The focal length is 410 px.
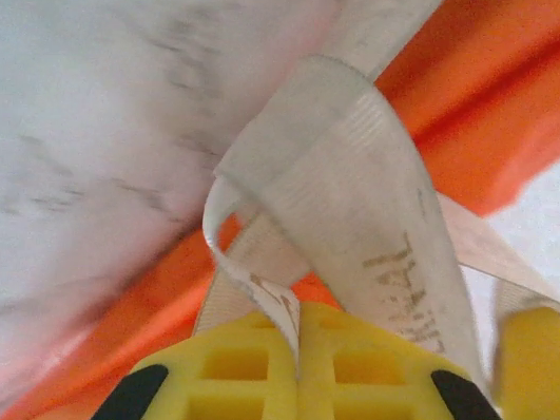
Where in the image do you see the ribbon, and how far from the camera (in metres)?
(350, 187), 0.070 metres

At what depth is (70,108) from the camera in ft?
0.244

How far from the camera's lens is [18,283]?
0.114 metres

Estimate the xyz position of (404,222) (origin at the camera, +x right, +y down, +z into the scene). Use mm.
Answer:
(22, 2, 74)

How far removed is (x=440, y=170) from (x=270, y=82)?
2.02 inches

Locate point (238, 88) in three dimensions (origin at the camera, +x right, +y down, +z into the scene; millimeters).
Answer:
(-10, -30, 101)

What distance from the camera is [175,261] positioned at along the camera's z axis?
15.0 centimetres

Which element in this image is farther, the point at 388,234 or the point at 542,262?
the point at 542,262

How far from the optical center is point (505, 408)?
0.109 m

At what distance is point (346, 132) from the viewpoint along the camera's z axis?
0.067m

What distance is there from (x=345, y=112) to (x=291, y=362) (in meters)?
0.041

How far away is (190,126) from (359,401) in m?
0.073

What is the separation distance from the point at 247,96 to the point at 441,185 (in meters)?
0.058

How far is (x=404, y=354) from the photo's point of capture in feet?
0.225

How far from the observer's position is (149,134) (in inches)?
3.74

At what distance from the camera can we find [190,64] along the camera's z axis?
3.29 inches

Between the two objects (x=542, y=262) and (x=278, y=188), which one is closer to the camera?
(x=278, y=188)
